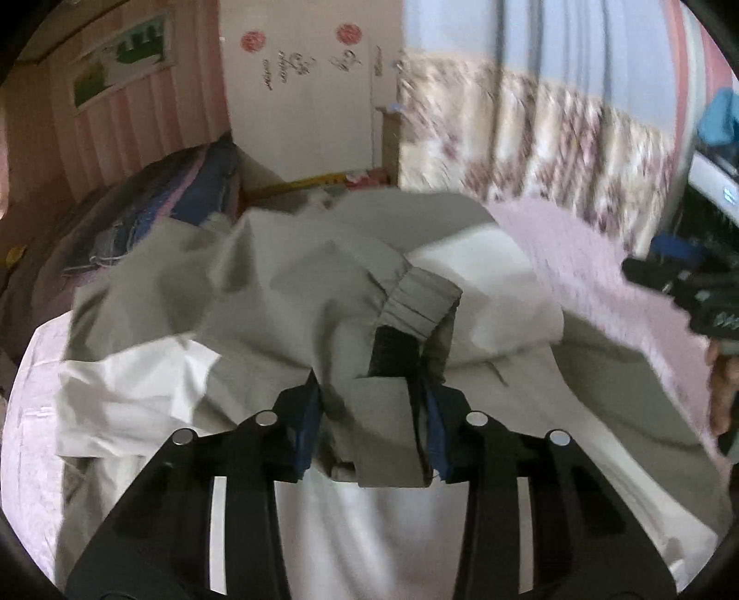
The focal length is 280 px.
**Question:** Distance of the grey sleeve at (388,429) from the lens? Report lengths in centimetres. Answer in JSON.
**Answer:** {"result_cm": 9.7}

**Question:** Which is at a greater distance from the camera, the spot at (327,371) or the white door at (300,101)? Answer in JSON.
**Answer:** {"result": "white door at (300,101)"}

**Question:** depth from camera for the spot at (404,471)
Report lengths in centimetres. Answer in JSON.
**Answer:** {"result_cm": 8.9}

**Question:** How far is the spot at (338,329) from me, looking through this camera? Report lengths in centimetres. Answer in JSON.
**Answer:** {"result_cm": 12.4}

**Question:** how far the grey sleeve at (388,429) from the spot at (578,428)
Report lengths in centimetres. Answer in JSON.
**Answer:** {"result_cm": 16.6}

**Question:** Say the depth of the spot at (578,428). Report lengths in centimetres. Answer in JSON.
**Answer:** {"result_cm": 15.3}

